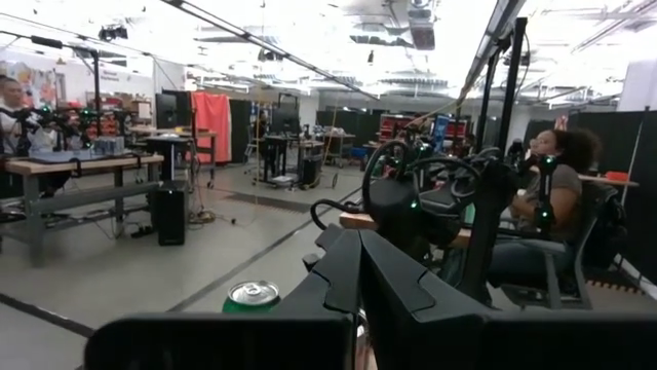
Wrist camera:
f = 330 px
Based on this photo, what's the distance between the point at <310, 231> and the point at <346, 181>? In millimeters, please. It's about 2257 mm.
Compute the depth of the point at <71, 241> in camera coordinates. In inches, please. 125.7 in or so.
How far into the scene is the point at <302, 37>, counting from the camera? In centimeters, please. Approximately 540.5 cm.
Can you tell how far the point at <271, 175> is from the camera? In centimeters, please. Estimated at 596.7 cm.
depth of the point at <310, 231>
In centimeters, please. 402.2 cm from the camera.
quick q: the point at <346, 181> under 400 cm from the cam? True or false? False.
